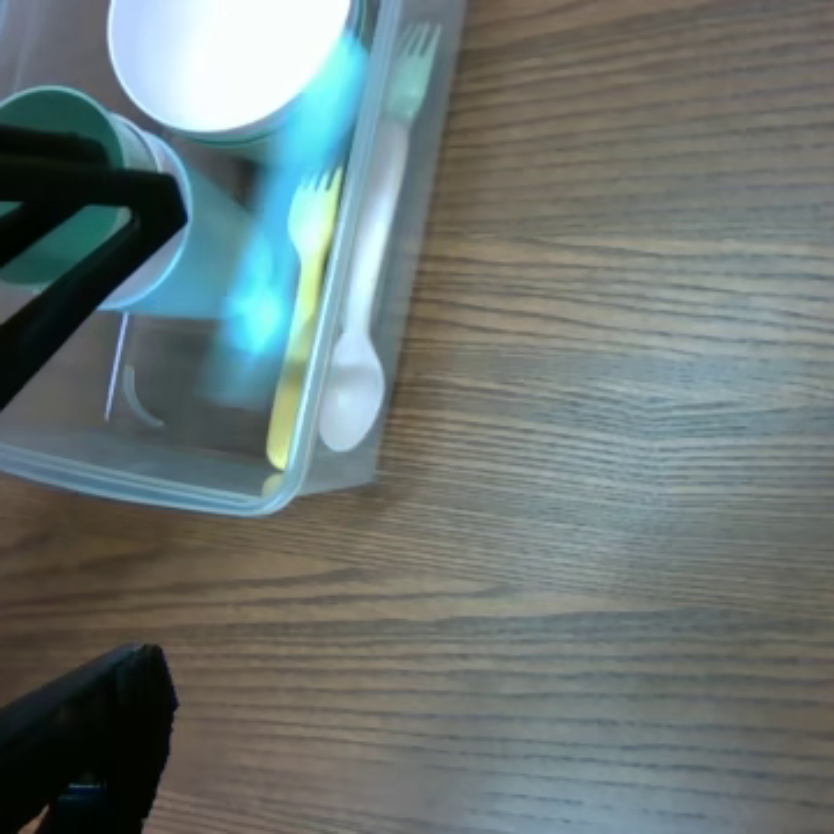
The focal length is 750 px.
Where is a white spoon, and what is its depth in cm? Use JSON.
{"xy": [355, 371], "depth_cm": 29.3}
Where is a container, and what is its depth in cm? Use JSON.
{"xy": [119, 429], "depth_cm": 39.7}
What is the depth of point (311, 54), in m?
0.319
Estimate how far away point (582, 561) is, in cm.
33.8
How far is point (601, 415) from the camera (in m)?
0.343
